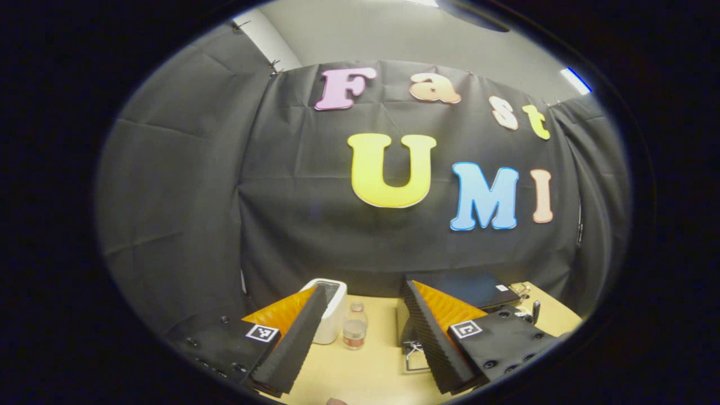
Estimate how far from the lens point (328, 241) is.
Around 719 millimeters.
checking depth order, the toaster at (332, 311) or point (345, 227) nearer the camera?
The toaster at (332, 311).
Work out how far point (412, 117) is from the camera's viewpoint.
Around 666 millimeters.
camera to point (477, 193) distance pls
Around 645 millimeters.
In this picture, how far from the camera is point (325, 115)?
Around 705 millimeters.
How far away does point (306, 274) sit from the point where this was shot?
Around 747 millimeters.
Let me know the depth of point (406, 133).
Around 673 millimeters.
